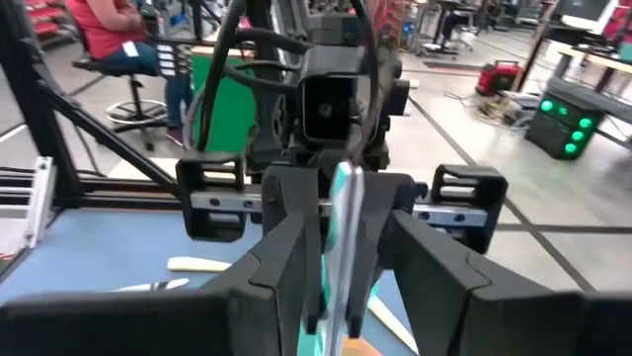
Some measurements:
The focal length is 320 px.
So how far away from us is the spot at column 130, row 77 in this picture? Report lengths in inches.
I'd say 92.0 inches.

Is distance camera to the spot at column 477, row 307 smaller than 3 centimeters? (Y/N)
N.

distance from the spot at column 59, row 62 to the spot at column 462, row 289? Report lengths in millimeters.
Around 5281 millimeters.

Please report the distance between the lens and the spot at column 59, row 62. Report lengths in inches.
Estimated at 156.7 inches.

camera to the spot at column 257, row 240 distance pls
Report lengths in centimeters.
I'd say 56.8 centimeters.

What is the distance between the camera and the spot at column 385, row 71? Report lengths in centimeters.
Its depth is about 18.0 centimeters.

